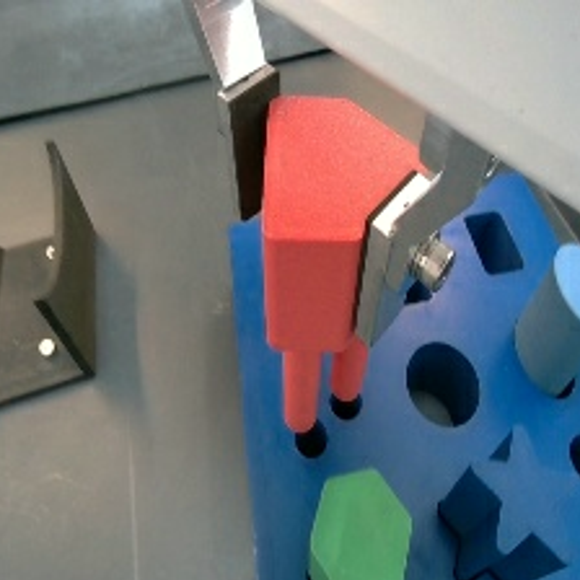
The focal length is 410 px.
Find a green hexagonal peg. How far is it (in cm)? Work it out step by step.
Location: (361, 532)
Opposite edges: (311, 542), (406, 550)
Span in the image = sqrt((406 - 311)^2 + (550 - 542)^2) = 95 px
Real span ≈ 3.7 cm
Distance = focal length * real span / span in the image = 410 * 3.7 / 95 = 16.0 cm
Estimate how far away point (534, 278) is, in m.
0.270
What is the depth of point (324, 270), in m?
0.118
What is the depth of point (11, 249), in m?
0.351
